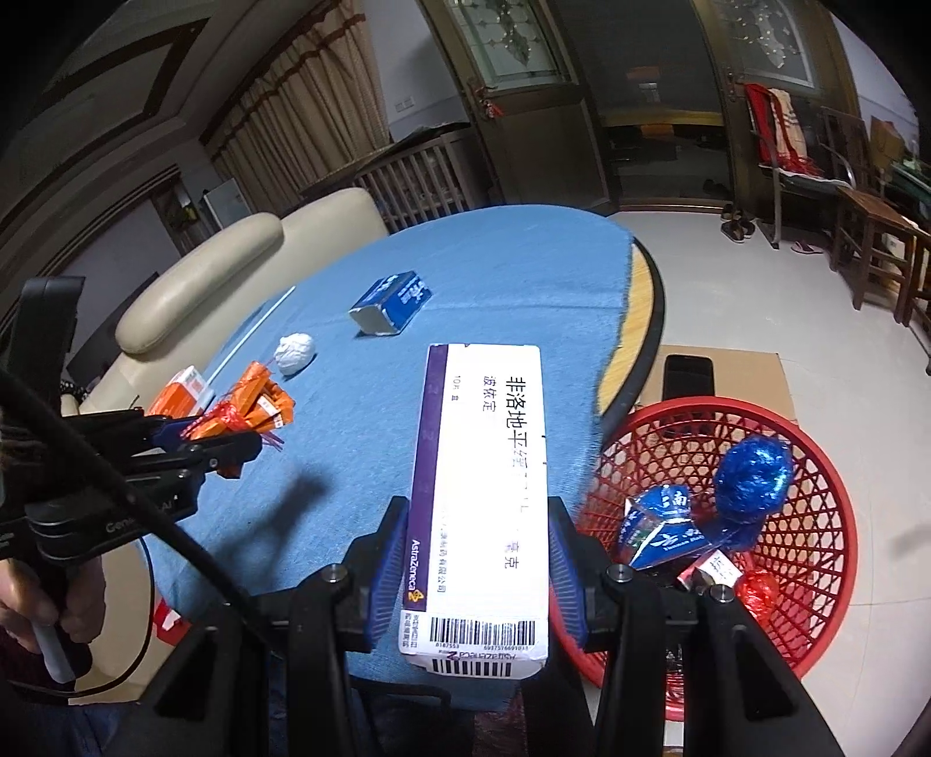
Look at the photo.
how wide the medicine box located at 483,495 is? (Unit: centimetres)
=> ~4.3 centimetres.
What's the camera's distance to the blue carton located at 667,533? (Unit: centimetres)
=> ~25.5 centimetres.
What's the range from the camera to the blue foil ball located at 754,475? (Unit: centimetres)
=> ~19.7 centimetres.
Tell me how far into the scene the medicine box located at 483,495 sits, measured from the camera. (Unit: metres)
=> ~0.110 metres.
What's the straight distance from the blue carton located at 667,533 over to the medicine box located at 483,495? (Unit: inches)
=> ~9.0 inches.
